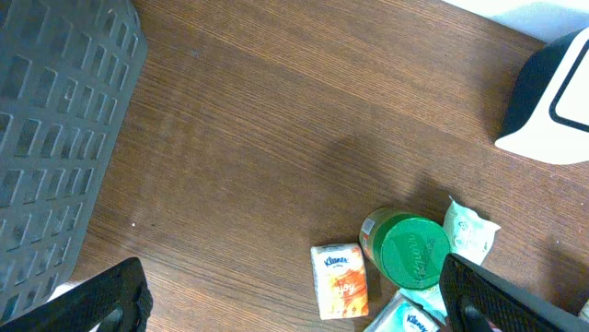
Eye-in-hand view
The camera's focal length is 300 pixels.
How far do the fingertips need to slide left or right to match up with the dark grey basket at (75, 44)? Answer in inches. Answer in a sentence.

The side offset from the fingertips to the dark grey basket at (75, 44) works out to 6.6 inches to the left.

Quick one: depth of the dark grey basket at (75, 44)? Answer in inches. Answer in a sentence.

The dark grey basket at (75, 44) lies at roughly 8.9 inches from the camera.

